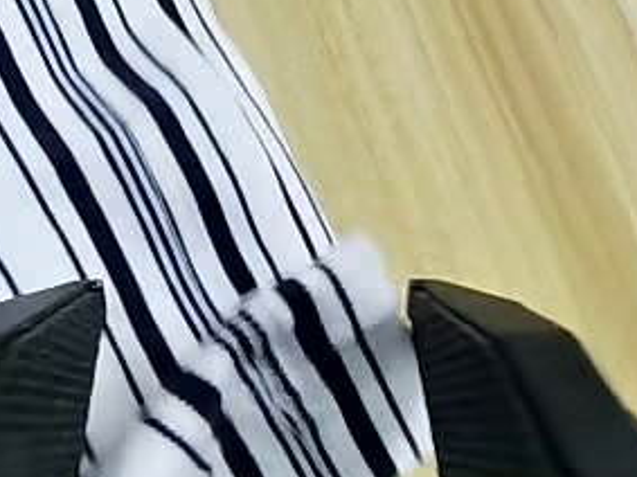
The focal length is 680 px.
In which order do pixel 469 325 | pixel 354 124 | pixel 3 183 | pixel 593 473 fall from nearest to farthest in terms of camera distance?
pixel 593 473 → pixel 469 325 → pixel 3 183 → pixel 354 124

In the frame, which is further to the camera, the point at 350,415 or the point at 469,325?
the point at 350,415

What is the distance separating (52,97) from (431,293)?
0.076 meters

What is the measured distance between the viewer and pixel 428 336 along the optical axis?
0.094 meters

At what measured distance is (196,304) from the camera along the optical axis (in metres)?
0.120

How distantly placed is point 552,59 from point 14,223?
0.618 feet

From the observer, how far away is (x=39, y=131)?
0.383 ft

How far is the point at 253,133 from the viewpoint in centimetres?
13.9

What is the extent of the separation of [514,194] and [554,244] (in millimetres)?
19

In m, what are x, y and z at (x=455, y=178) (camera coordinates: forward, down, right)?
(0.186, -0.016, 0.036)

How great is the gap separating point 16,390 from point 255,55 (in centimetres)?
10.2

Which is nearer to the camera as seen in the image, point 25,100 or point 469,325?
point 469,325

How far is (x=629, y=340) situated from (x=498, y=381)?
16.1 cm

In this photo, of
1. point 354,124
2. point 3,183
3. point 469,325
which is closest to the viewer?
point 469,325

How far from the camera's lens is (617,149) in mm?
242

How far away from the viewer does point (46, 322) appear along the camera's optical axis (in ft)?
0.277

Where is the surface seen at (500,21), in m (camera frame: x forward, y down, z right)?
(0.223, -0.069, 0.057)

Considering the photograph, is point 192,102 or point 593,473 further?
point 192,102

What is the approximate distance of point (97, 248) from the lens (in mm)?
115

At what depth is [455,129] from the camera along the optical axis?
192 millimetres

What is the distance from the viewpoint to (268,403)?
11.8 cm

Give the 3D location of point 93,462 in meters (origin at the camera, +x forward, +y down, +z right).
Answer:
(0.103, 0.035, -0.035)

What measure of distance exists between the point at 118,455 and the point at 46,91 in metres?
0.065
